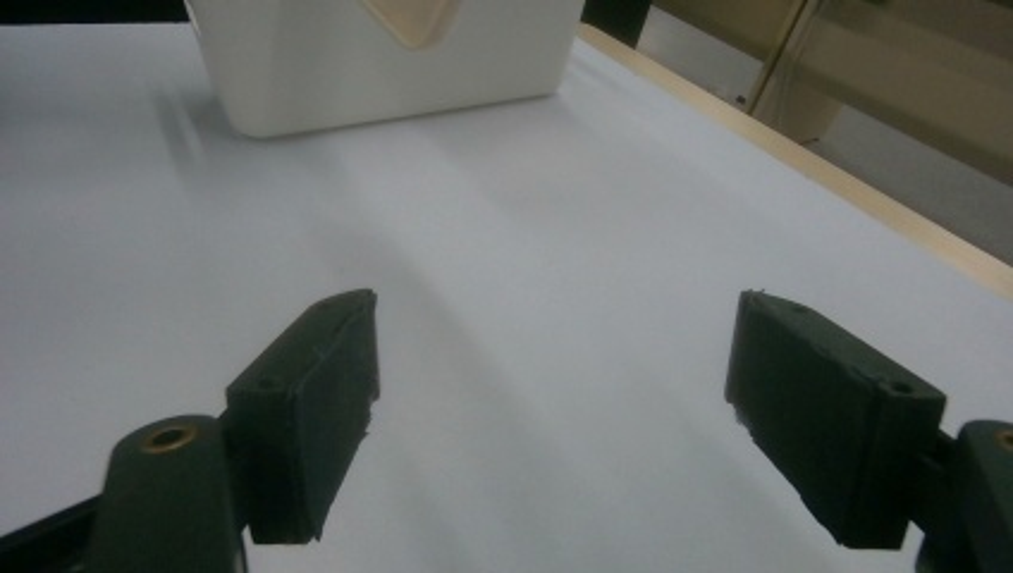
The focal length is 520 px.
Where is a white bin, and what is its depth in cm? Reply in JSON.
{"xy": [318, 65], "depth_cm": 32.2}
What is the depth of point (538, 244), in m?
0.30
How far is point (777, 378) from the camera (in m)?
0.09
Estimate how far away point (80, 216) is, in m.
0.27
